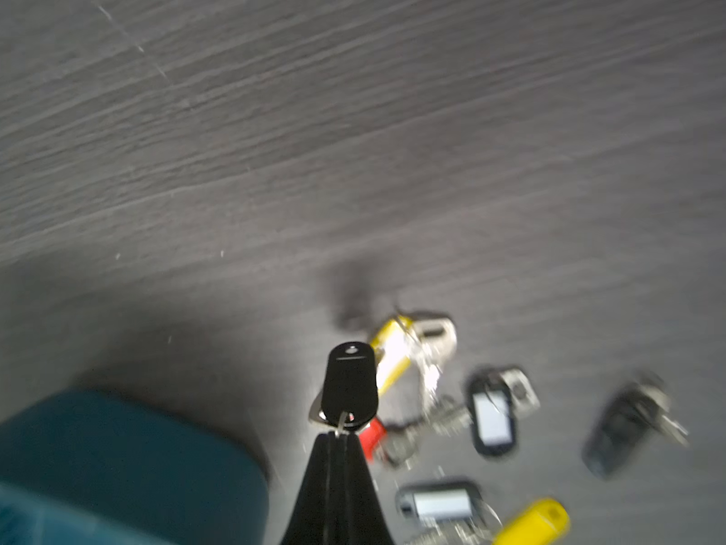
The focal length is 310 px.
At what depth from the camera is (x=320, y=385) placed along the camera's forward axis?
0.541 ft

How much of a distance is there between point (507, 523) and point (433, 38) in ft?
0.792

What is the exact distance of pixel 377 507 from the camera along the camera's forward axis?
6.9 cm

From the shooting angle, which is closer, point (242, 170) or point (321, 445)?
point (321, 445)

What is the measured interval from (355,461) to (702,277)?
174 mm

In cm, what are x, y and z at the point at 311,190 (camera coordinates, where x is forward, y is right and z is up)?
(14.0, -2.4, 3.5)

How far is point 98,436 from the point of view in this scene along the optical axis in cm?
13.5

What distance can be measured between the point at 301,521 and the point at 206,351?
0.400ft

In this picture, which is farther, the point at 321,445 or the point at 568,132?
the point at 568,132

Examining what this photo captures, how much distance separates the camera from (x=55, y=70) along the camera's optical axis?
130 mm

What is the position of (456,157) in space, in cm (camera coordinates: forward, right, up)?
(13.6, 4.0, 4.7)

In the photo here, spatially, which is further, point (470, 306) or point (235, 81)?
point (470, 306)

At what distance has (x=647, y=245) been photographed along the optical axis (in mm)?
143

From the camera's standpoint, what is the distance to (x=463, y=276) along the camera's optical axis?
14.8 cm

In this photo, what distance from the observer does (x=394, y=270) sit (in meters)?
0.148

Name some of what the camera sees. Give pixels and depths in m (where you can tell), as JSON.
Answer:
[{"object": "storage box", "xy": [88, 462], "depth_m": 0.122}, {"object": "black-tagged key", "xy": [349, 384]}]

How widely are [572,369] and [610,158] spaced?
0.093m

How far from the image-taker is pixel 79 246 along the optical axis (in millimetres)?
150
